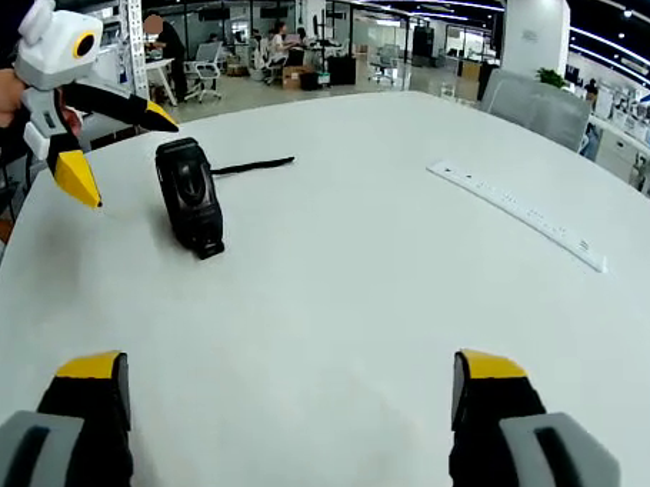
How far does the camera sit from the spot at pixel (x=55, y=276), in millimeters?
206 mm.
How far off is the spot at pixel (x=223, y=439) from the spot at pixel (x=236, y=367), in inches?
1.9 in.
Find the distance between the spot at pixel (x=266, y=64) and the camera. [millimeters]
4580 mm.
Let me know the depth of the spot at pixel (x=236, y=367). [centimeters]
17.5 cm.
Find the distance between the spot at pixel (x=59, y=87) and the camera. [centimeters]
16.4 cm.
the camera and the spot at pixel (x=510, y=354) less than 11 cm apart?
No.
